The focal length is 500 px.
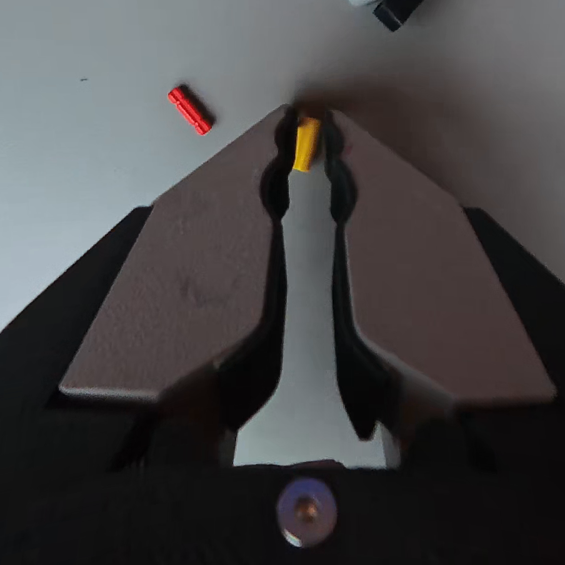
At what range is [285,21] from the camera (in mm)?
136

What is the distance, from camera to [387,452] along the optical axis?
19.5 cm

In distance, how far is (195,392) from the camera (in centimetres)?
7.1

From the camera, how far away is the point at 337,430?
0.633 ft

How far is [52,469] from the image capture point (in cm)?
6.5

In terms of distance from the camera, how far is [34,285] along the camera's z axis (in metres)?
0.159

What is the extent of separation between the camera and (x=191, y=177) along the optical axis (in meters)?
0.102
